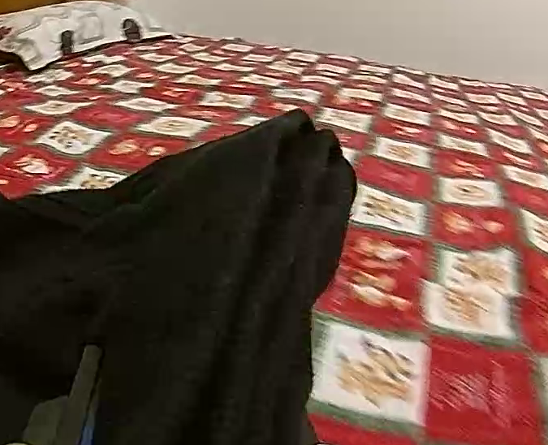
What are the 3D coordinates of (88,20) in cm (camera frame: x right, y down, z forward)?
(-42.7, -49.2, 107.2)

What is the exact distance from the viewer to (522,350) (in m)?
0.331

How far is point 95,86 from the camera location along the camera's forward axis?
2.665 ft

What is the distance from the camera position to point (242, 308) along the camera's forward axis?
9.8cm

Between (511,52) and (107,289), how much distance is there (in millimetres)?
2327

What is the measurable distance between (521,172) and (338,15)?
164.1 centimetres

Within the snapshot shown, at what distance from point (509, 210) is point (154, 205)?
1.700ft

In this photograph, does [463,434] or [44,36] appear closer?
[463,434]

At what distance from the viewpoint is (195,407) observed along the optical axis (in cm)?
8.4

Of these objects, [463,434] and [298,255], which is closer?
[298,255]

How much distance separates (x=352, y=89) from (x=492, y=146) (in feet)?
1.007

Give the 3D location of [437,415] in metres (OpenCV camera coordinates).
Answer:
(0.104, 0.114, 0.278)

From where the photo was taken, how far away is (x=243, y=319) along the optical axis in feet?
0.315

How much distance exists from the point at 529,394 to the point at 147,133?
51.4cm

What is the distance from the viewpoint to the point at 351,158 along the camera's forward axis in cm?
62.0

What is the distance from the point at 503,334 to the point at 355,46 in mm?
1979

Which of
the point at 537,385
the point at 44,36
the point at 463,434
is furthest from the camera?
the point at 44,36

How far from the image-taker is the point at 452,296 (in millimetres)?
390

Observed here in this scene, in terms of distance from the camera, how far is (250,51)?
1.276 metres

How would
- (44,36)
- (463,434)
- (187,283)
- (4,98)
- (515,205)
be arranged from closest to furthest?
(187,283), (463,434), (515,205), (4,98), (44,36)

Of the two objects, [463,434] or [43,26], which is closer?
[463,434]

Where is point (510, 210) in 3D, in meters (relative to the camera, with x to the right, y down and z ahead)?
(0.278, -0.014, 0.537)

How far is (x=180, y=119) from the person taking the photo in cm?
67.4
